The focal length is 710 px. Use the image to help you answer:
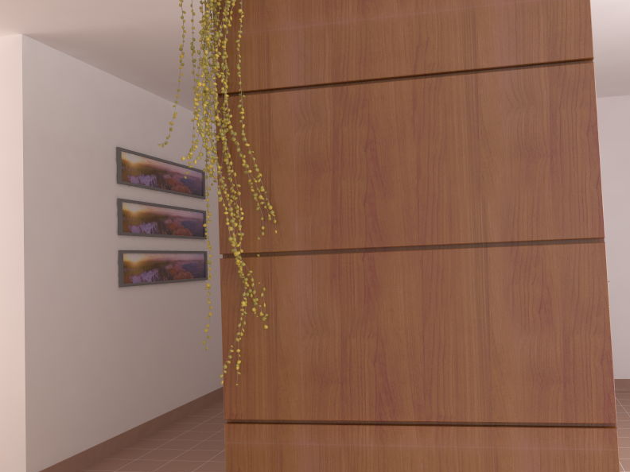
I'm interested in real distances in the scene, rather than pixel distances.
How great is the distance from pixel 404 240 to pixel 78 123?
3.33 meters

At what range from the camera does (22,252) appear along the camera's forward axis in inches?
154

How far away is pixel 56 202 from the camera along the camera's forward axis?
4.18m

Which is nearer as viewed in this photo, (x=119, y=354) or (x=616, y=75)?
(x=119, y=354)

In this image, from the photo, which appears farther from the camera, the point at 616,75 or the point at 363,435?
the point at 616,75

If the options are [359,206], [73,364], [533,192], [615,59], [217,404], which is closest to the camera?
[533,192]

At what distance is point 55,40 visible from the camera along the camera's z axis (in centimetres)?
408

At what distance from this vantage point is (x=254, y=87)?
174 centimetres

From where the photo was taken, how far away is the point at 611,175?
19.3 feet

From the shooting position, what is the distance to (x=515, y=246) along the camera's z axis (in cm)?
156

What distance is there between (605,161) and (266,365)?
5035 millimetres

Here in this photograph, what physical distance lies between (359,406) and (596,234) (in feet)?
2.17

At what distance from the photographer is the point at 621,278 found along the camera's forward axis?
19.2 ft

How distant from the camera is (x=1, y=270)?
3.93m

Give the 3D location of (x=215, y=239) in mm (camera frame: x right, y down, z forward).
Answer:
(-887, 31, 6396)

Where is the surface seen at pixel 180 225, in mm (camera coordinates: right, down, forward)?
(-1072, -88, 5716)

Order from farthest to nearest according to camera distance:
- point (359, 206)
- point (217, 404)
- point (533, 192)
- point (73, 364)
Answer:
point (217, 404) → point (73, 364) → point (359, 206) → point (533, 192)

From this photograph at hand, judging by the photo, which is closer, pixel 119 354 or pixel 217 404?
pixel 119 354

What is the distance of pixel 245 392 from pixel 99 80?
350 cm

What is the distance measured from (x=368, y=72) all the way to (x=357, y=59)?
0.04 m

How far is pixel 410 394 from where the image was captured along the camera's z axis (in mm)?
1614

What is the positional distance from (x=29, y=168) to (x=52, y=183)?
0.69 feet

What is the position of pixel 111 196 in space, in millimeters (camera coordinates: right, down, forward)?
(-1349, -263, 4758)
